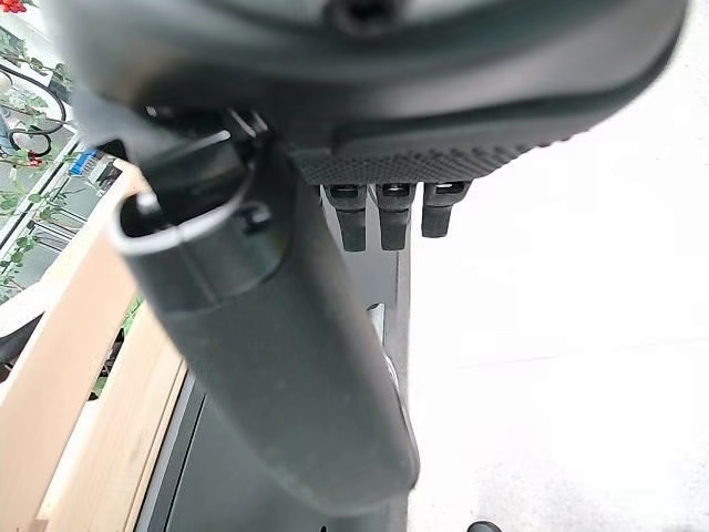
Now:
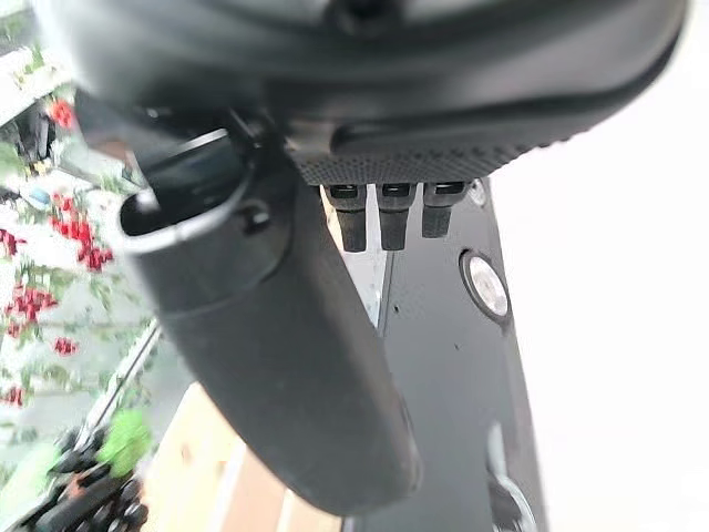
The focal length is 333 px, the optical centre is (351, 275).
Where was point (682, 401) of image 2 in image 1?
[517, 288]
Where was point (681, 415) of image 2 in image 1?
[514, 298]
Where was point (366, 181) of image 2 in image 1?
on the gripper
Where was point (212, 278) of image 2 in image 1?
on the gripper
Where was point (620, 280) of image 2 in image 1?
[494, 190]
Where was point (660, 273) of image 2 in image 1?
[525, 183]
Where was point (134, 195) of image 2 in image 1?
on the gripper
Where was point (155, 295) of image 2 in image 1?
on the gripper
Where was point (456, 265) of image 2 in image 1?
hidden
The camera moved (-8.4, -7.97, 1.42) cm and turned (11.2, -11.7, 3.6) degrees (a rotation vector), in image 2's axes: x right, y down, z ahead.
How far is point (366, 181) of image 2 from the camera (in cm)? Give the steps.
Match in image 1: it moves with the camera, so can't triangulate
Estimated depth ≈ 9.2 cm
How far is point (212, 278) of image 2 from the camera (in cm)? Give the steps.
Match in image 1: it moves with the camera, so can't triangulate
Estimated depth ≈ 5.1 cm
